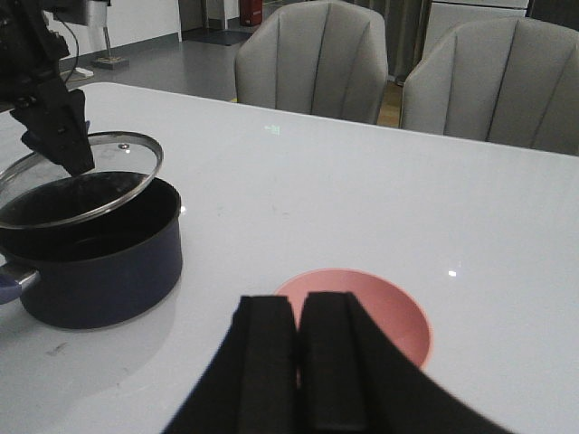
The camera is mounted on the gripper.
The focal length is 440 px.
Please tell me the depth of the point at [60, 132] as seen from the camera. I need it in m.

approximately 0.383 m

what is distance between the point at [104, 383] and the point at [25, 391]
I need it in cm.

approximately 6.1 cm

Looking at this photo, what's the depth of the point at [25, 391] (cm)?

approximately 35.7 cm

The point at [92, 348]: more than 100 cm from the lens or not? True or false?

false

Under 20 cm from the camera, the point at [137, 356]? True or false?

false

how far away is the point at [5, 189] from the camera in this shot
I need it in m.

approximately 0.424 m

